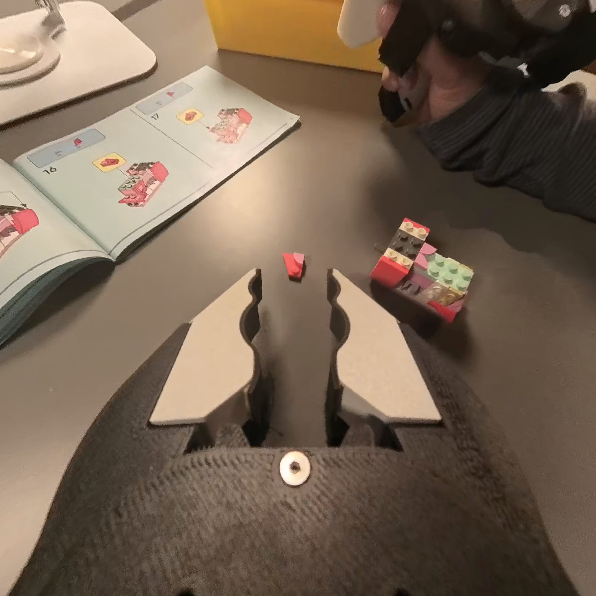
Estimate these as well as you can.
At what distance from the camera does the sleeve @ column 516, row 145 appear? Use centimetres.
18.1 centimetres
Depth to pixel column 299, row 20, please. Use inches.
9.3 inches
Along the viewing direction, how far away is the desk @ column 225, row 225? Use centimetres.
18.4 centimetres
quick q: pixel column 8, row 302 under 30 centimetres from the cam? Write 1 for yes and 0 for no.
1
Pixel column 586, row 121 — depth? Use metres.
0.164 metres
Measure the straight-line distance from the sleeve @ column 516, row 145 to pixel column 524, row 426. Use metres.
0.190 metres
